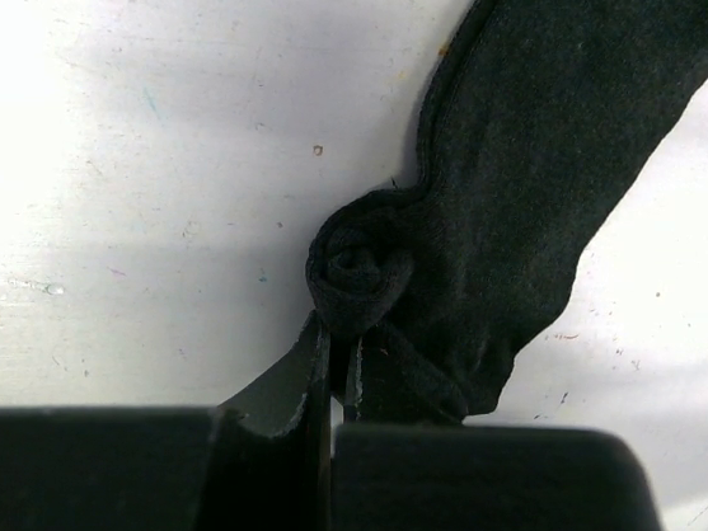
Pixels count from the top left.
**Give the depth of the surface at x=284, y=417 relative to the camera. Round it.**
roughly 7 centimeters

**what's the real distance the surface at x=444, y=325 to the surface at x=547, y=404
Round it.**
roughly 9 centimeters

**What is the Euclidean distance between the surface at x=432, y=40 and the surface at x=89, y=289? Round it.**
roughly 11 centimeters

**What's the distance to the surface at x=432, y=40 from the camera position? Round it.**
roughly 13 centimeters

